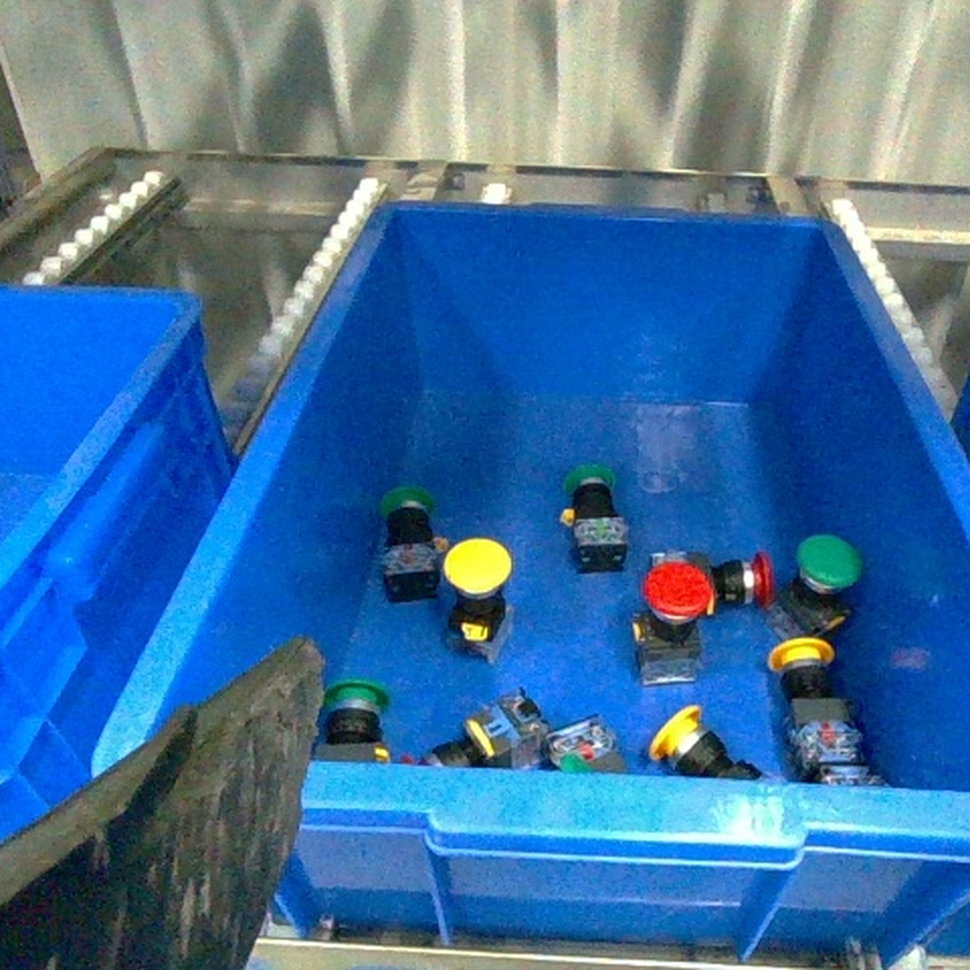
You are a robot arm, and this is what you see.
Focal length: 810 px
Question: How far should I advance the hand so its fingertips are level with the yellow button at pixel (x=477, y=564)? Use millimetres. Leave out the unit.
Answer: 314

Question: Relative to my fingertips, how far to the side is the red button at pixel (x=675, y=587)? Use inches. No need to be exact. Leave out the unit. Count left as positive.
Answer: -2

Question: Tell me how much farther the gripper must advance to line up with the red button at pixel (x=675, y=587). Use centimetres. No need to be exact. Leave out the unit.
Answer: 30

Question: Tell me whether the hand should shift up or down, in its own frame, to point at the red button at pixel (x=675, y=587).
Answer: down

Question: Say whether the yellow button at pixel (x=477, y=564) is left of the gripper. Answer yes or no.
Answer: yes

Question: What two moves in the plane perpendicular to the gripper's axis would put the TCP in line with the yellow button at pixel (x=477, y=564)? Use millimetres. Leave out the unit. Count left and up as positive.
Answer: (62, -203)

